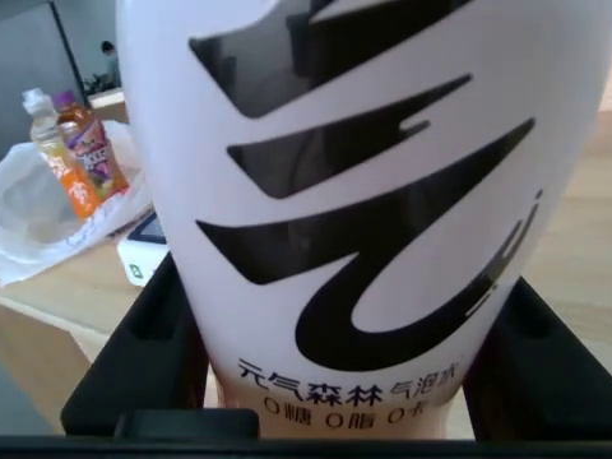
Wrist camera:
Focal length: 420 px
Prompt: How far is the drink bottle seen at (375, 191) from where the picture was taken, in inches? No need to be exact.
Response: 2 in.

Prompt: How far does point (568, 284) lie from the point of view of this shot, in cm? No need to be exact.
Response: About 28 cm from the camera.

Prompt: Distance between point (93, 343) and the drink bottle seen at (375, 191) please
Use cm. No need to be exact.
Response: Just about 43 cm.

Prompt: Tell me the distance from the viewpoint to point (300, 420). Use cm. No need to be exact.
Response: The depth is 8 cm.

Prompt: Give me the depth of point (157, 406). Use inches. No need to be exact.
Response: 3 in, roughly.

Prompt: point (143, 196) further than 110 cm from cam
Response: Nope

